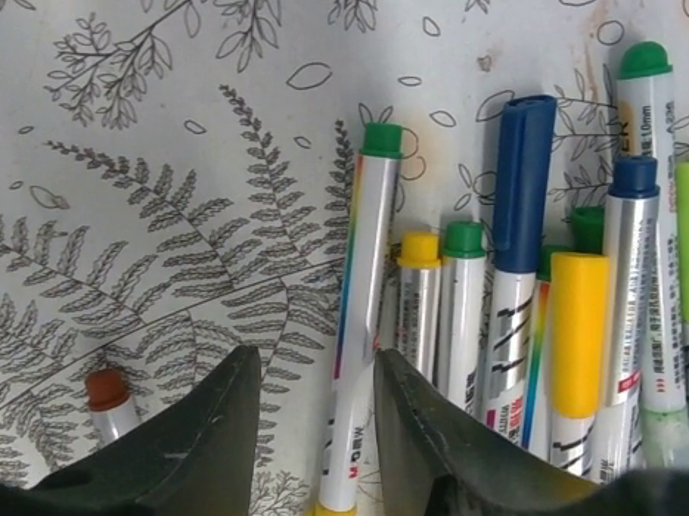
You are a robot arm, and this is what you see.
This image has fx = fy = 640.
In the depth comparison of the spot at pixel <92, 459> and the green-ended pen at pixel <362, 294>, the closer one is the spot at pixel <92, 459>.
Looking through the camera, the pens at pixel <459, 323> is about sixteen centimetres away.
The estimated distance from the pens at pixel <459, 323> to the pen caps at pixel <579, 311> is three centimetres.
